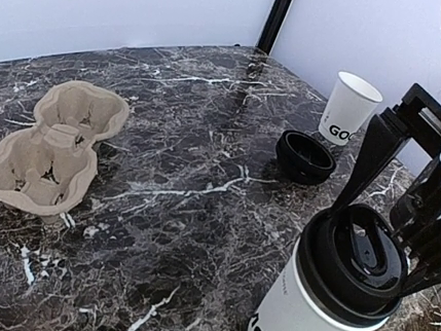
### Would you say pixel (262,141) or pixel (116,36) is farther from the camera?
Pixel (116,36).

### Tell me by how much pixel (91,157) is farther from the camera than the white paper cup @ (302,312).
Looks like 111 millimetres.

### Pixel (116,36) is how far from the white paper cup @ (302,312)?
They're about 614 millimetres apart.

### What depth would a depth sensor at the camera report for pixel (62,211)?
It's roughly 272 millimetres from the lens.

